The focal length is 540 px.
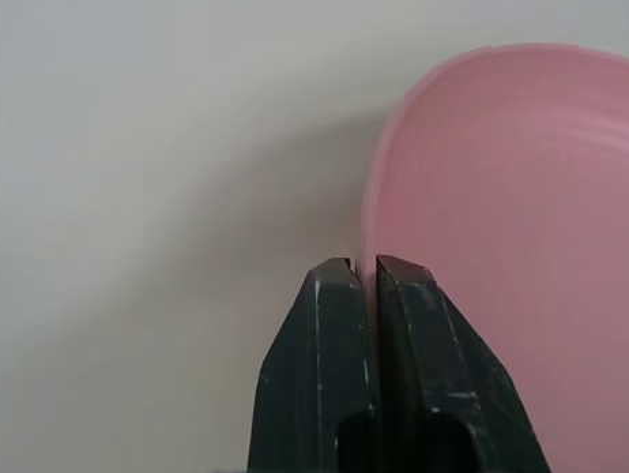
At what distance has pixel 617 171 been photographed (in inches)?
6.67

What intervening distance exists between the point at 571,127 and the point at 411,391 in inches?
5.34

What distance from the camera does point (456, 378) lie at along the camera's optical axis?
6.6cm

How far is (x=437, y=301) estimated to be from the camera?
76 millimetres

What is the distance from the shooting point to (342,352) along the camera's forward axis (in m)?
0.068

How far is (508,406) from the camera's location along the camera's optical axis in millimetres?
64

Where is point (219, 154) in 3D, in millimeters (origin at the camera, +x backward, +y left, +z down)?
(-192, 34, -29)

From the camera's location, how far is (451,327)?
73 millimetres

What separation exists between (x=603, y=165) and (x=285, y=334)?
14.1cm

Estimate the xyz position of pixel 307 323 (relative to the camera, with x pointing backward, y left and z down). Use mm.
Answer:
(-72, 1, 12)

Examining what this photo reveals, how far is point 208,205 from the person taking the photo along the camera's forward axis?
0.181m

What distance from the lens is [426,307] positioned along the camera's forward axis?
0.075m

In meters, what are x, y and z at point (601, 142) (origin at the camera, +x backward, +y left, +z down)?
(-0.170, -0.092, -0.030)

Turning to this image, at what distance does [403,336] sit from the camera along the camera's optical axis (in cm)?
7.1

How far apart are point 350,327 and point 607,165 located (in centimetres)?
13.6
